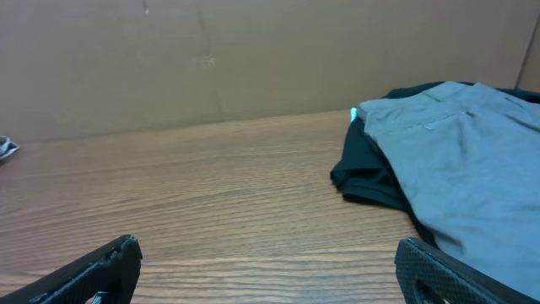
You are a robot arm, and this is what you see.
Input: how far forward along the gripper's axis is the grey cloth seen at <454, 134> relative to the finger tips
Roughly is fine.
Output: 0.30 meters along the approach axis.
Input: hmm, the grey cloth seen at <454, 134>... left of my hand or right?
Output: Right for the grey cloth seen at <454, 134>.
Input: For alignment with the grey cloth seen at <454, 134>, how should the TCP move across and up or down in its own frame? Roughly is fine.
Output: The gripper should go 0.27 meters right and 0.07 meters down.
